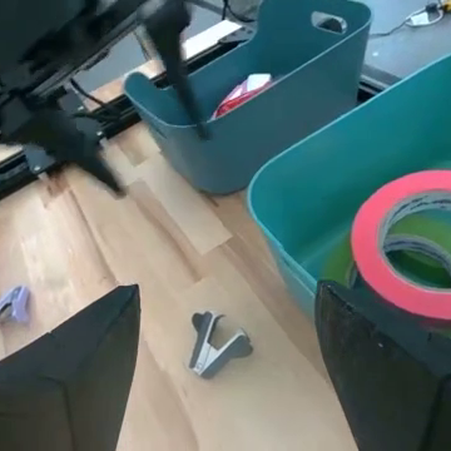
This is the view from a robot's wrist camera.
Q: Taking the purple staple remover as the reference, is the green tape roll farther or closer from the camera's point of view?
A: Closer.
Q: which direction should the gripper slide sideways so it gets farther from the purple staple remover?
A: Right.
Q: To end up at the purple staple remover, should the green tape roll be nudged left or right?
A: Left.
